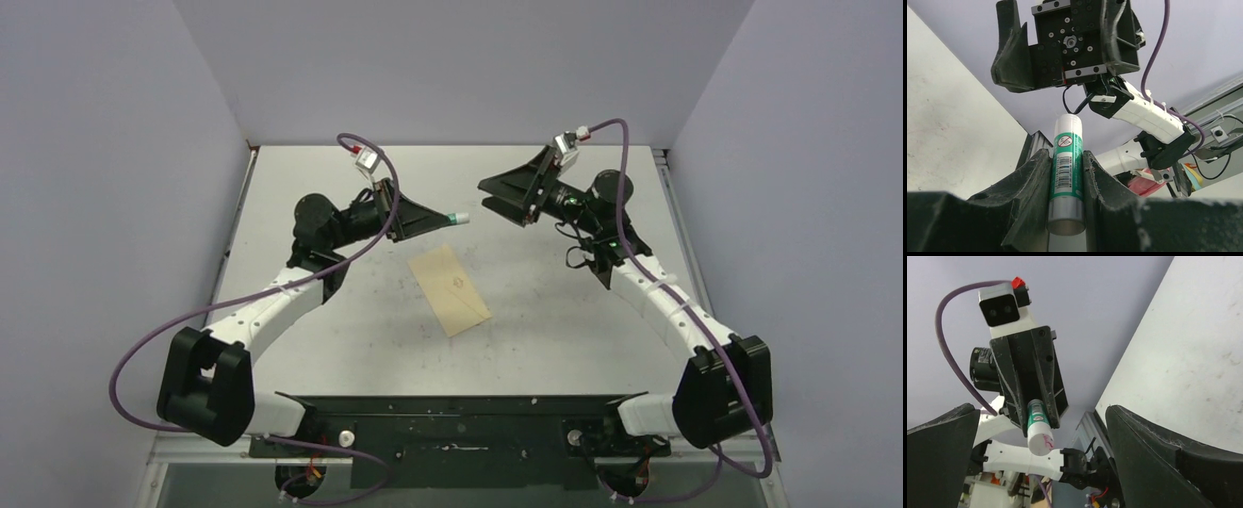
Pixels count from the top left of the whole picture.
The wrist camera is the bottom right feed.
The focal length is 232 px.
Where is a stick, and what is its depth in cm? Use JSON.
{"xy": [1038, 431], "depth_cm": 17.7}
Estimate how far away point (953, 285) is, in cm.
66.5
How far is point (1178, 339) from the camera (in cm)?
54.9
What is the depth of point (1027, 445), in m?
0.90
